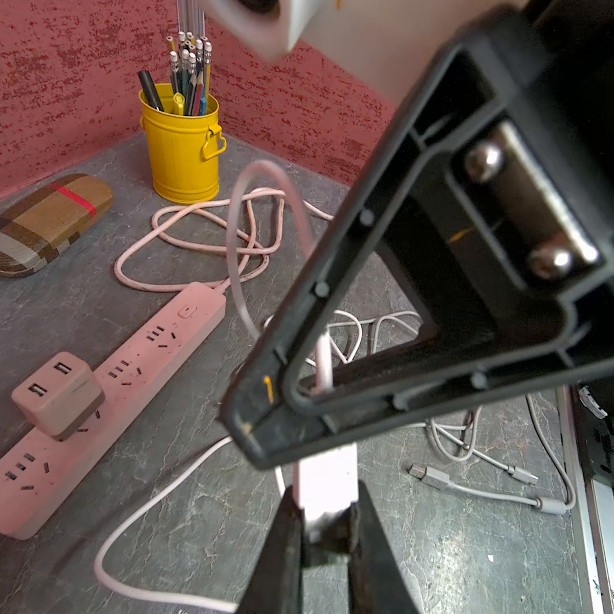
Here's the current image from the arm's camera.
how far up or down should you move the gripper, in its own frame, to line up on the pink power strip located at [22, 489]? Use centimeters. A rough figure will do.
12 centimeters down
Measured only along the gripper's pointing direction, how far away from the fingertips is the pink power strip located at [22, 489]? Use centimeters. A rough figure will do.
9 centimeters
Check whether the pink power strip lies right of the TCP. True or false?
false
